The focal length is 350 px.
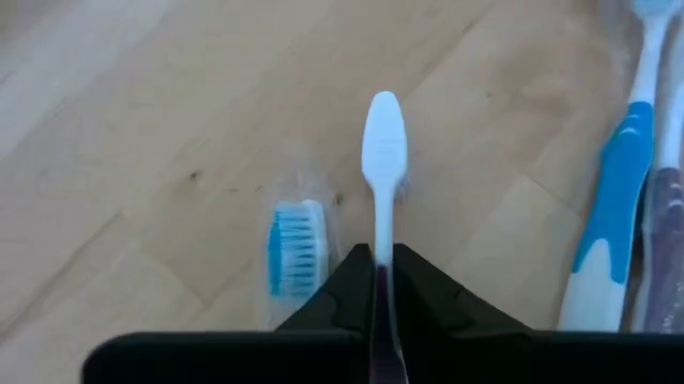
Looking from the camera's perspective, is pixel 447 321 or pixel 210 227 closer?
pixel 447 321

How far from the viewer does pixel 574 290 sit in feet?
0.30

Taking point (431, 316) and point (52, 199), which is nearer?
point (431, 316)

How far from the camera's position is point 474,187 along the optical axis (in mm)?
102

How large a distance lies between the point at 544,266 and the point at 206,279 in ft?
0.32

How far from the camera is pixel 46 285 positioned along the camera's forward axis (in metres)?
0.10

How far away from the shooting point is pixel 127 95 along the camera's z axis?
4.36 inches

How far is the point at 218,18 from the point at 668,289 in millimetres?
152

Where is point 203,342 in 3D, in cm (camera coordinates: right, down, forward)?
(-1.4, 1.5, 3.5)

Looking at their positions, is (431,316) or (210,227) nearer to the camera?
(431,316)

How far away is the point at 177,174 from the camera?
106 mm

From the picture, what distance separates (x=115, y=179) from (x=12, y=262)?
0.126 feet

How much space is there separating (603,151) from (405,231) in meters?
0.06

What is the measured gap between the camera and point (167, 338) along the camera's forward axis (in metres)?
0.04

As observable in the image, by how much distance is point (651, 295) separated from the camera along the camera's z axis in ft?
0.29

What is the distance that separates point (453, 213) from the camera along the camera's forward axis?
10.1 cm

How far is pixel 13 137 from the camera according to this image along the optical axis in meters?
0.11

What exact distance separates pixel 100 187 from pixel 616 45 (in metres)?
0.17

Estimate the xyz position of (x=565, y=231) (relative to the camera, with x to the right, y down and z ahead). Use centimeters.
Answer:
(6.5, 1.2, 9.9)

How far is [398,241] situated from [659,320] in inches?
2.75

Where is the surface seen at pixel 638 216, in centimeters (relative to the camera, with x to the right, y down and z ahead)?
(7.9, 0.7, 9.0)
